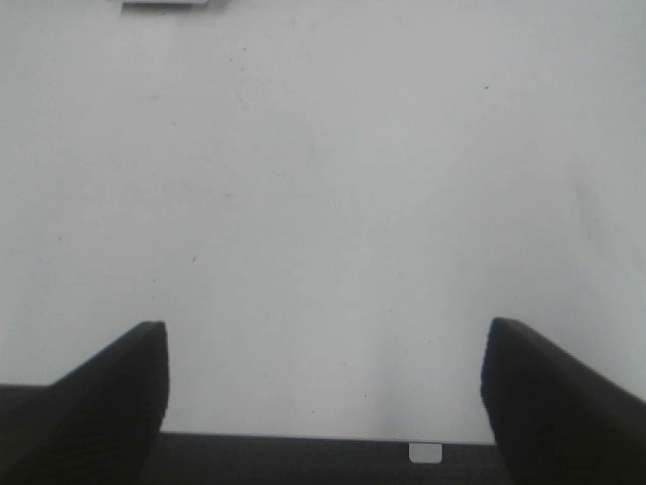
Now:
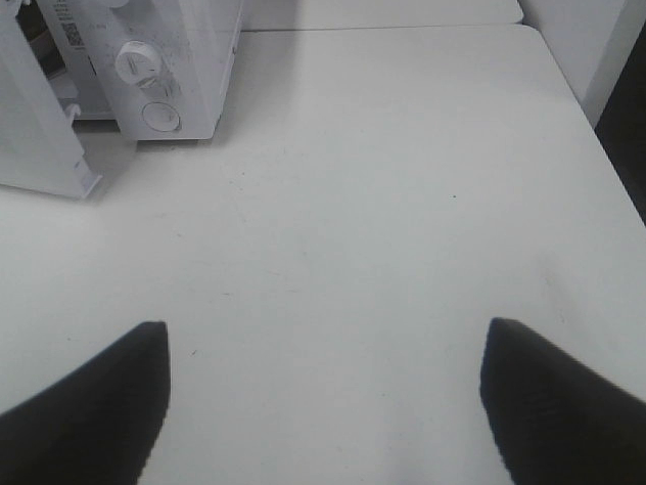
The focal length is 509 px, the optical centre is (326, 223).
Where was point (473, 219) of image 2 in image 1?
[505, 118]
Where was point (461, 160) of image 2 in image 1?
[498, 42]
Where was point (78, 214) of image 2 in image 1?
[59, 91]
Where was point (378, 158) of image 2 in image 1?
[402, 36]
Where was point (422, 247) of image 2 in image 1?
[444, 149]
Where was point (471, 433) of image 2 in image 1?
[479, 353]
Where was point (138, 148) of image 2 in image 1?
[123, 11]
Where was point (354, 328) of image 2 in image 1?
[364, 239]
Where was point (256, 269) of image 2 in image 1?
[259, 167]
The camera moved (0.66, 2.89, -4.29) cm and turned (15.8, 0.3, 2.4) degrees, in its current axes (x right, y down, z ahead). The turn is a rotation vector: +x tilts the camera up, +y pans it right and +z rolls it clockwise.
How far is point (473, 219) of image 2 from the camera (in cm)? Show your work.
Match in image 1: (505, 118)
Lens distortion: small
Corrected for the turn = (505, 118) rotated by (-15.8, -0.3, -2.4) degrees = (497, 253)
Parallax in y = 253 - 219 = 34 px
Pixels from centre = 253 - 223 = 30 px
Depth = (focal length * move down - pixels from centre * move ahead) / parallax = (509 * 2.89 - 30 * (-4.29)) / 34 = (1471.01 - (-128.7)) / 34 = 1599.71 / 34 = 47.1 cm
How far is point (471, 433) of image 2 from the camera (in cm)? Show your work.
Match in image 1: (479, 353)
Lens distortion: small
Corrected for the turn = (479, 353) rotated by (-15.8, -0.3, -2.4) degrees = (503, 510)
Parallax in y = 510 - 433 = 77 px
Pixels from centre = 510 - 223 = 287 px
Depth = (focal length * move down - pixels from centre * move ahead) / parallax = (509 * 2.89 - 287 * (-4.29)) / 77 = (1471.01 - (-1231.23)) / 77 = 2702.24 / 77 = 35.1 cm
